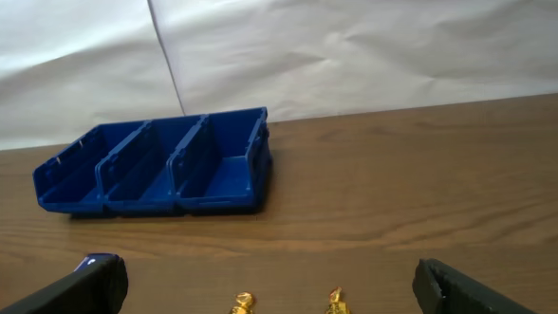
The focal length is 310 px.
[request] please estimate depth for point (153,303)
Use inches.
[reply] 11.4 inches or so.
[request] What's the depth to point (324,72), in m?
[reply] Around 0.558 metres.
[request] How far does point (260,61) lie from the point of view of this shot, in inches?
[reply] It's 21.9 inches away.
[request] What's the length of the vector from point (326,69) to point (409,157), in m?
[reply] Just about 0.215 metres.
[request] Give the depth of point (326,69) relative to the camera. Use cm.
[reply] Looks like 55.4 centimetres.
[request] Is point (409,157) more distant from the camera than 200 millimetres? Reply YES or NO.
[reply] YES
